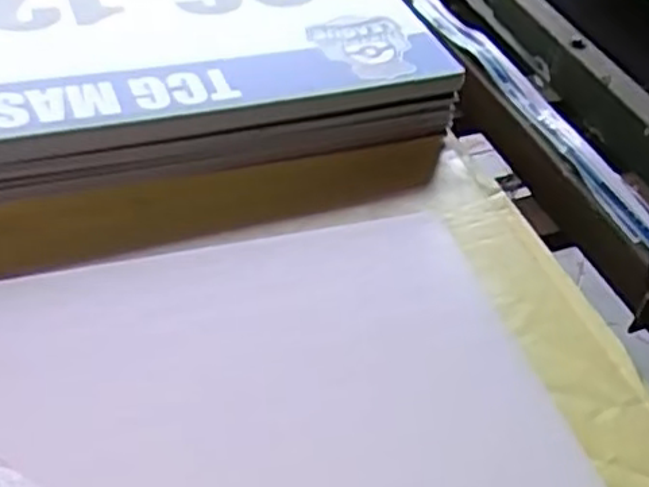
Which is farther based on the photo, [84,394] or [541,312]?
[541,312]

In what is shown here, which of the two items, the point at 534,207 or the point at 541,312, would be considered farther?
the point at 534,207

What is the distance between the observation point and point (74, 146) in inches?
27.47

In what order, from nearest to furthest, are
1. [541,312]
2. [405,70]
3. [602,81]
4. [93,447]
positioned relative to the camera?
[93,447], [541,312], [405,70], [602,81]

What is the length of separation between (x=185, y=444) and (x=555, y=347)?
306mm

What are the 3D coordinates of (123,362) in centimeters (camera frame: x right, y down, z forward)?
(-15.0, 8.9, 62.4)

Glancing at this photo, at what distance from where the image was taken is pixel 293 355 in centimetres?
63.3

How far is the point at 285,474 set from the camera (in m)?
0.61

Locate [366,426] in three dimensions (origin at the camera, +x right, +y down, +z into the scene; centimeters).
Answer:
(3.2, 13.8, 61.5)

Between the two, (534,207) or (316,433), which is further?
(534,207)

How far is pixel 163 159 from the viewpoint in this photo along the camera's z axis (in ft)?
2.42

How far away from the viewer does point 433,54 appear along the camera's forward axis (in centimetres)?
83.2

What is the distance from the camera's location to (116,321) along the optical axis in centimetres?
63.2

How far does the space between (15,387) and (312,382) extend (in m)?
0.21

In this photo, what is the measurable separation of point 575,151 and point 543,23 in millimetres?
251

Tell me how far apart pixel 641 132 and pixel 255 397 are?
51.9cm

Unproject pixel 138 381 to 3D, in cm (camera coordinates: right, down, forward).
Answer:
(-13.8, 10.3, 62.2)

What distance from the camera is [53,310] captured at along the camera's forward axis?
0.63 metres

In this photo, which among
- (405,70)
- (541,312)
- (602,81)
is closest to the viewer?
(541,312)

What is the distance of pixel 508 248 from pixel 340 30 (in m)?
0.29

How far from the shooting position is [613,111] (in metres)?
0.90

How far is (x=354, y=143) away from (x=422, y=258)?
17.4 centimetres

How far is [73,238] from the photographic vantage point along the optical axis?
0.76 metres
